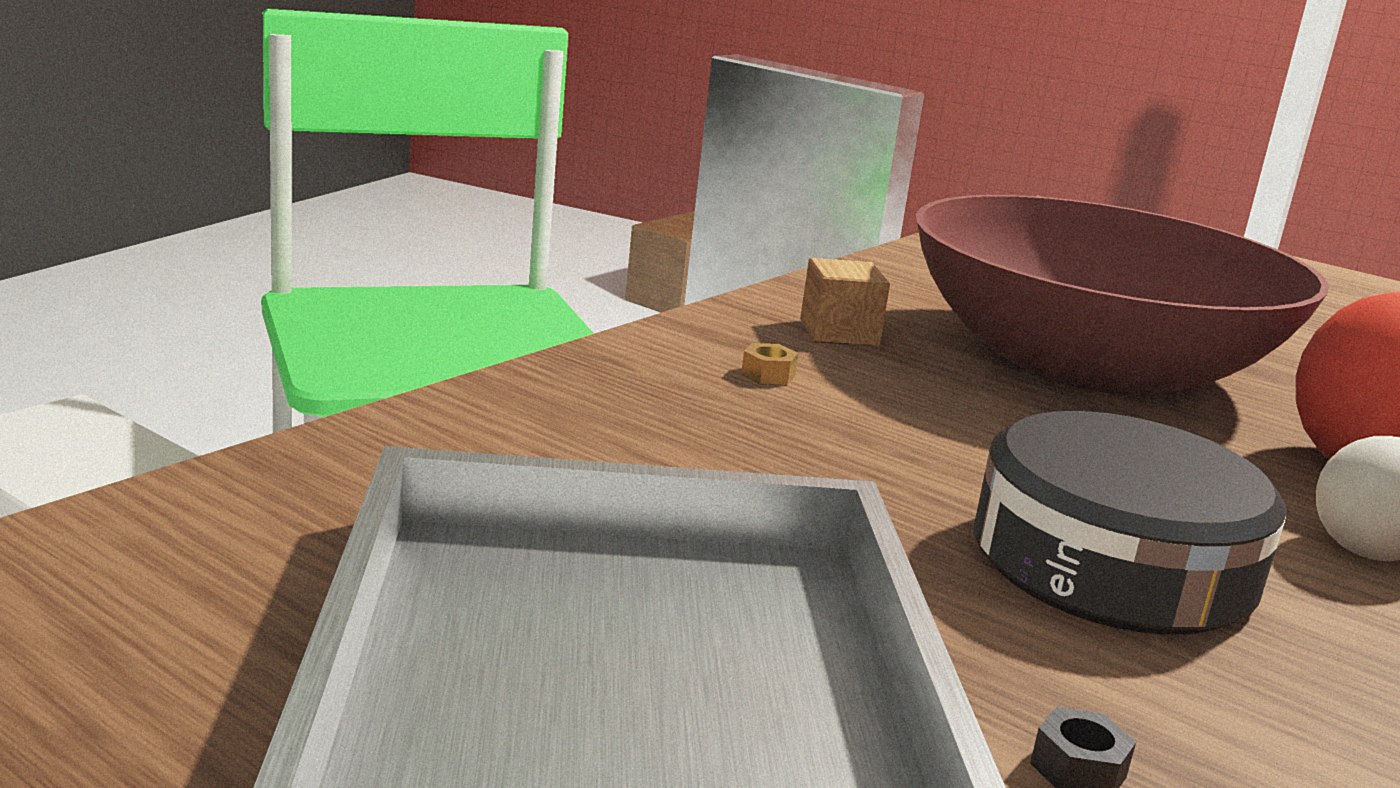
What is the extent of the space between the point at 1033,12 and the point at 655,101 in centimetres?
118.8

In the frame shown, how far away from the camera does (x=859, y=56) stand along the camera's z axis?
12.807ft

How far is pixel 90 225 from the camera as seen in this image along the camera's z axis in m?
3.379

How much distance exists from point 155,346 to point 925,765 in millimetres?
2878

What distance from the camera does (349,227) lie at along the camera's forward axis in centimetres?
391.3

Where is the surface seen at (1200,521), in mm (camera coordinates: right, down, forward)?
(135, 34, 358)

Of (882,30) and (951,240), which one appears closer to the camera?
(951,240)

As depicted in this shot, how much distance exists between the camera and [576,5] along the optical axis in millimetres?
4203

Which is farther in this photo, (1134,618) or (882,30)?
(882,30)

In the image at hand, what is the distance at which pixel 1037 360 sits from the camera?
21.14 inches

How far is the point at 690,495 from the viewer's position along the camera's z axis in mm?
379

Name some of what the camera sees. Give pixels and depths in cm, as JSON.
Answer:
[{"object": "nut", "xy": [1082, 750], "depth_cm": 29.7}, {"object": "bowl", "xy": [1119, 263], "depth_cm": 64.0}]

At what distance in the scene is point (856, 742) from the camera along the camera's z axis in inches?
11.91

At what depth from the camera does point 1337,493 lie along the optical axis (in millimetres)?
419

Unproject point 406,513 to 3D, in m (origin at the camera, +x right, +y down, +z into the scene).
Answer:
(-0.083, 0.034, 0.376)

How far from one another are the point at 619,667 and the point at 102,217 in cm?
347.6

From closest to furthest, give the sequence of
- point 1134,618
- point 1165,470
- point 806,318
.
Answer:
point 1134,618
point 1165,470
point 806,318

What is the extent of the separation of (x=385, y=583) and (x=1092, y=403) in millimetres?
312
